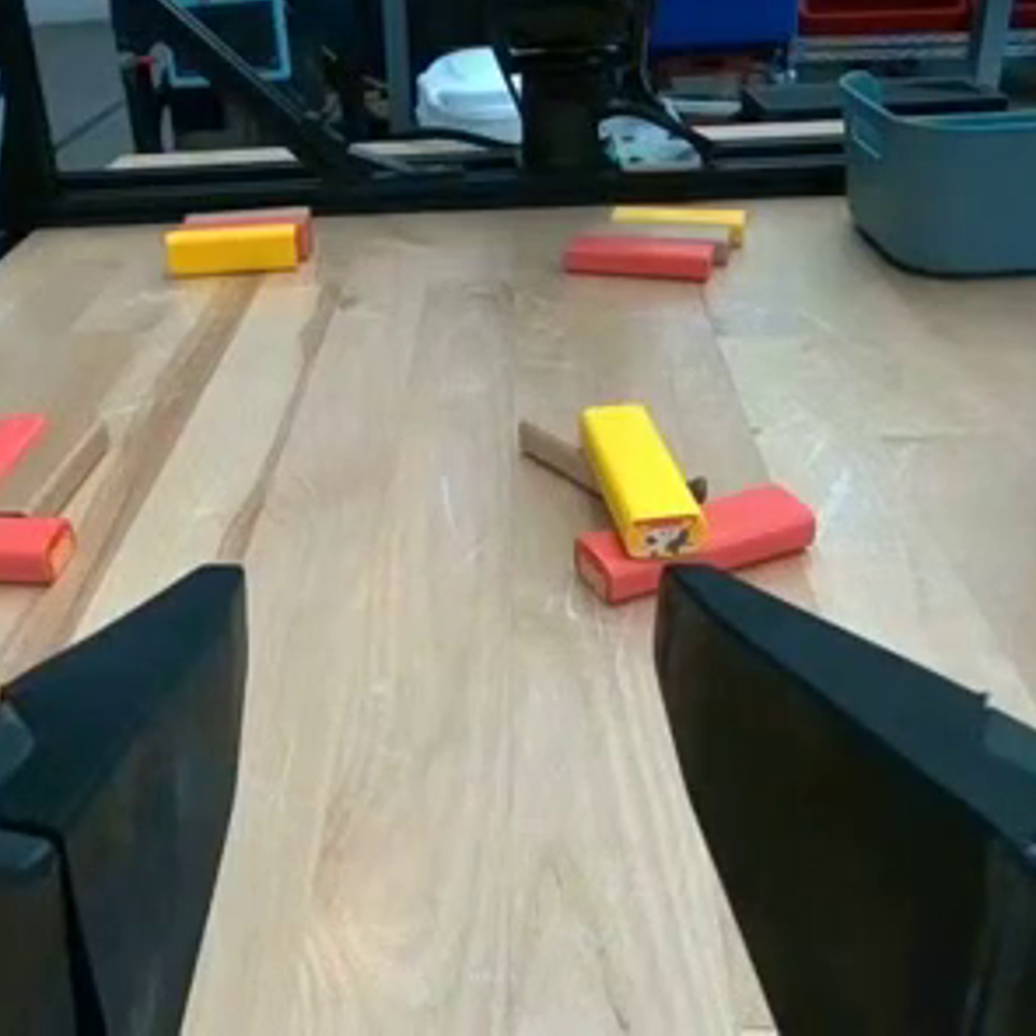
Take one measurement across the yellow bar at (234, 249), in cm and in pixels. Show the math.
Physical size ≈ 7.3 cm
Edges: (170, 253), (295, 247)
Apparent size = sqrt((295 - 170)^2 + (253 - 247)^2) = 125 px
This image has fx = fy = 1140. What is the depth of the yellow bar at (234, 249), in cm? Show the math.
Distance from the camera = focal length * physical size / apparent size = 1140 * 7.3 / 125 = 66.6 cm
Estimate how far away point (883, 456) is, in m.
0.416
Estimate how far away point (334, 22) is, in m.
2.718
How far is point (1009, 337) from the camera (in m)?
0.496
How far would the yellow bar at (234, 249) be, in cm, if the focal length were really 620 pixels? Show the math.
Distance from the camera = focal length * physical size / apparent size = 620 * 7.3 / 125 = 36.2 cm
